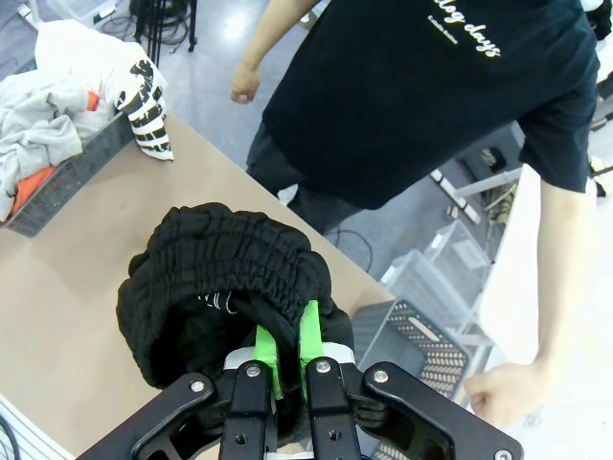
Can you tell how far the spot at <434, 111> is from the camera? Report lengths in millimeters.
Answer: It's roughly 422 millimeters from the lens.
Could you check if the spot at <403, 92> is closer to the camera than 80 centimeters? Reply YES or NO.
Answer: YES
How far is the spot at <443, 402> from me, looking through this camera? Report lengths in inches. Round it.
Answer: 3 inches or so.
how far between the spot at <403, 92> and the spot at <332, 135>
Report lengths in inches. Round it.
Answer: About 7 inches apart.
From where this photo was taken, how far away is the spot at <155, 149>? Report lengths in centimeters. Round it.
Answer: About 52 centimeters.
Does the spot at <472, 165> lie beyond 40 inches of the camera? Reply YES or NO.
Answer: YES
